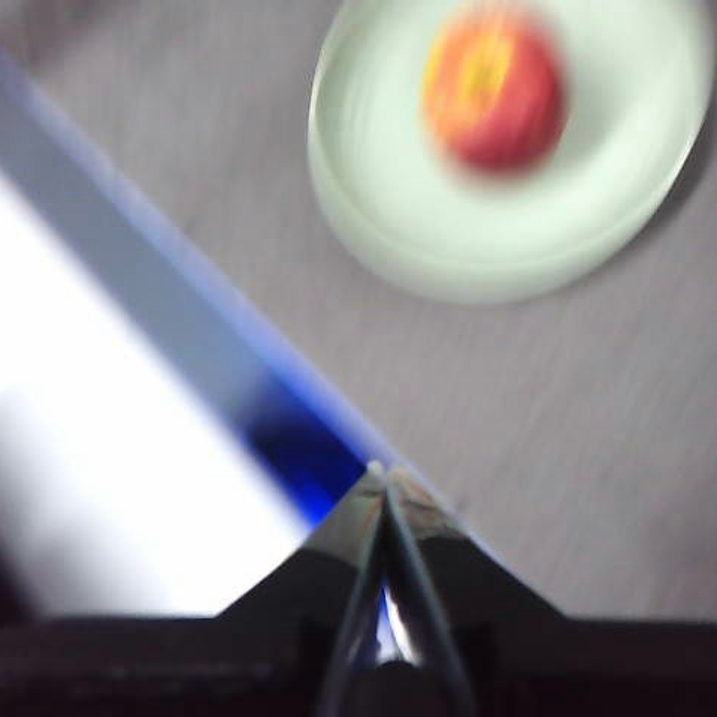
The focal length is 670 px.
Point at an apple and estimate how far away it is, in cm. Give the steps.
Position in the image: (492, 88)
Edge pixels: (421, 95), (563, 82)
Size in the image = √((563 − 421)² + (95 − 82)²) = 143 px
Real size ≈ 6.7 cm
Distance from the camera = focal length × real size ÷ size in the image = 670 × 6.7 ÷ 143 = 31.4 cm
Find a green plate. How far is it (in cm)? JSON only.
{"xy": [450, 232], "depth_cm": 37.2}
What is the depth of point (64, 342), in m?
0.407
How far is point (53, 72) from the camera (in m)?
0.468
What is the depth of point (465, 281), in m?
0.365
